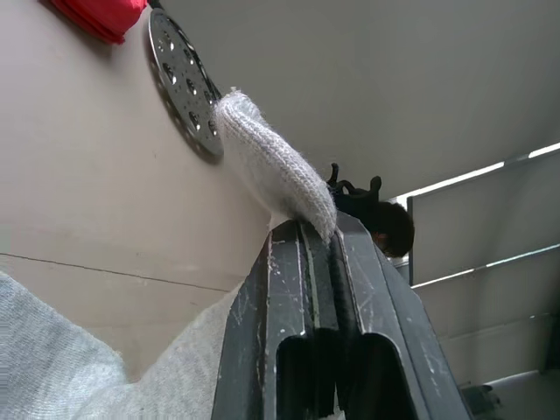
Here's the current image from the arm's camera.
The spot at pixel (x=305, y=189) and the spot at pixel (x=33, y=115): which of them is farther from the lens?
=> The spot at pixel (x=33, y=115) is the farther one.
Tell me the distance from the camera to the spot at pixel (x=130, y=31).
=> I'd estimate 362 mm.
Give me the depth of the spot at pixel (x=104, y=55).
=> That's 293 mm.
